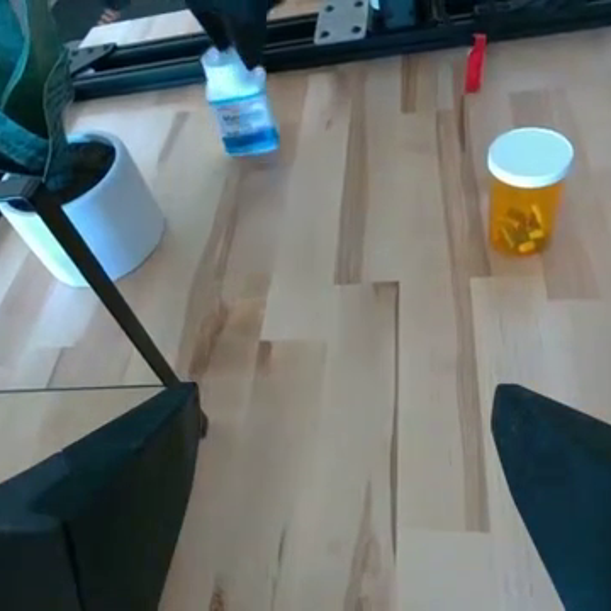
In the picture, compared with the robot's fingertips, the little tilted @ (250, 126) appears higher.
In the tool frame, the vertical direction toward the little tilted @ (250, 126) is up.
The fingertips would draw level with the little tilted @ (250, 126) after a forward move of 0.37 metres.
